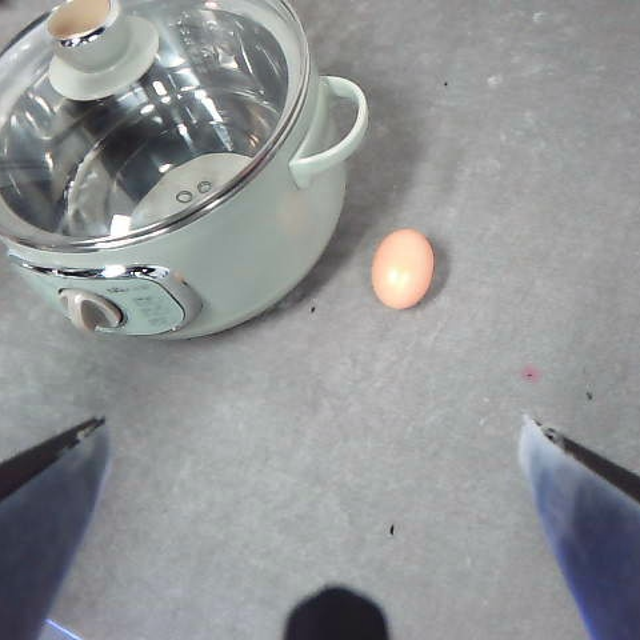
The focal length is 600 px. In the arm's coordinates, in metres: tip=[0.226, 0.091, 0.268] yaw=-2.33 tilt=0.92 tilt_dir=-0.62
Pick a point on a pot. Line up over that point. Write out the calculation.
Pot: pixel (239, 254)
Spot straight below the gripper: (400, 585)
Gap right in the image ≈ -0.082 m
Gap up in the image ≈ 0.173 m
Image right, in the arm's axes = (cos(yaw), sin(yaw)) = (cos(-2.33), sin(-2.33)) = (-0.688, -0.725)
Image up, in the arm's axes = (-sin(yaw), cos(yaw)) = (0.725, -0.688)
Move = gap right × image right + gap up × image up = -0.082 × (-0.688, -0.725) + 0.173 × (0.725, -0.688) = (0.182, -0.060) m
New position = tip + move = (0.226, 0.091) + (0.182, -0.060) = (0.408, 0.031) m
Distance to move = √(0.182² + (-0.060)²) = 0.192 m
Lined up to begin with (within 0.02 m)? 0.192 ≥ 0.02, so no
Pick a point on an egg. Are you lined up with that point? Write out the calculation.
Egg: pixel (404, 268)
Spot straight below the gripper: (400, 585)
Gap right in the image ≈ 0.015 m
Gap up in the image ≈ 0.191 m
Image right, in the arm's axes = (cos(yaw), sin(yaw)) = (cos(-2.33), sin(-2.33)) = (-0.688, -0.725)
Image up, in the arm's axes = (-sin(yaw), cos(yaw)) = (0.725, -0.688)
Move = gap right × image right + gap up × image up = 0.015 × (-0.688, -0.725) + 0.191 × (0.725, -0.688) = (0.128, -0.142) m
New position = tip + move = (0.226, 0.091) + (0.128, -0.142) = (0.354, -0.051) m
Distance to move = √(0.128² + (-0.142)²) = 0.191 m
Lined up (within 0.02 m)? 0.191 ≥ 0.02, so no
